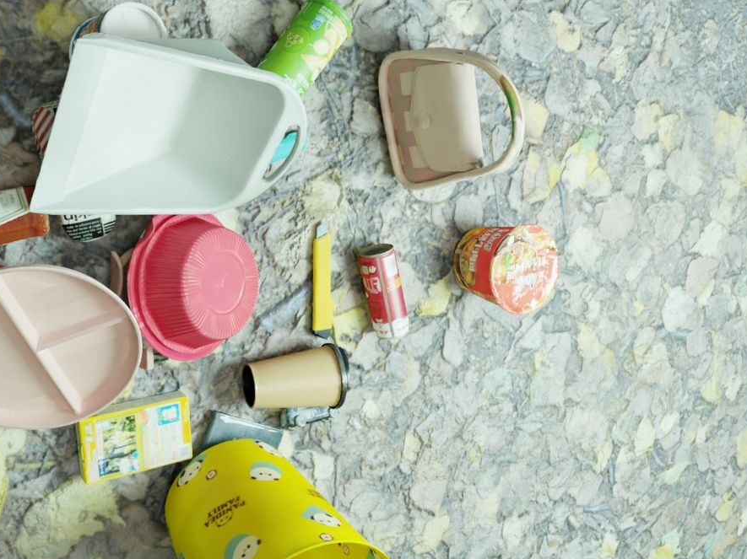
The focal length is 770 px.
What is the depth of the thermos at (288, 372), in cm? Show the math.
Edges: (241, 376), (347, 375)
Real size across the line of sight ≈ 14.5 cm
Size in the image = √((347 − 241)² + (376 − 375)²) = 106 px
Distance = focal length × real size ÷ size in the image = 770 × 14.5 ÷ 106 = 105.3 cm
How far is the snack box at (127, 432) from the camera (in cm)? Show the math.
Edges: (77, 448), (189, 421)
Real size across the line of sight ≈ 14.6 cm
Size in the image = √((189 − 77)² + (448 − 421)²) = 115 px
Distance = focal length × real size ÷ size in the image = 770 × 14.6 ÷ 115 = 97.8 cm
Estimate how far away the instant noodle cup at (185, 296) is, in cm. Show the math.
Edges: (193, 214), (193, 360)
Real size across the line of sight ≈ 17.6 cm
Size in the image = 360 − 214 = 146 px
Distance = focal length × real size ÷ size in the image = 770 × 17.6 ÷ 146 = 92.8 cm
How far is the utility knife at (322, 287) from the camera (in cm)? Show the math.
Edges: (323, 221), (322, 338)
Real size across the line of sight ≈ 16.4 cm
Size in the image = √((323 − 322)² + (338 − 221)²) = 117 px
Distance = focal length × real size ÷ size in the image = 770 × 16.4 ÷ 117 = 107.9 cm
